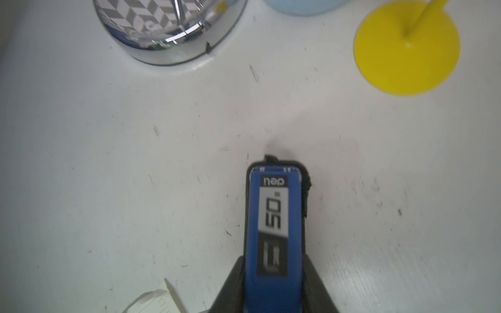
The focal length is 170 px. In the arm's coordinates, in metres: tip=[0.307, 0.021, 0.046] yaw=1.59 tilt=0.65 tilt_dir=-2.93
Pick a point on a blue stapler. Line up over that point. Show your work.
Blue stapler: at (273, 206)
Spot straight below the gripper: (269, 263)
Gap right in the image ≈ 0.004 m
Gap up in the image ≈ 0.029 m
Image right, in the arm's axes = (cos(yaw), sin(yaw)) = (cos(1.59), sin(1.59)) = (-0.019, 1.000)
Image up, in the arm's axes = (-sin(yaw), cos(yaw)) = (-1.000, -0.019)
Move = gap right × image right + gap up × image up = 0.004 × (-0.019, 1.000) + 0.029 × (-1.000, -0.019) = (-0.029, 0.003) m
Goal = tip + move = (0.307, 0.021) + (-0.029, 0.003) = (0.278, 0.024) m
Distance to move = √((-0.029)² + 0.003²) = 0.029 m
Lined up before moving (within 0.02 m)? 0.029 ≥ 0.02, so no
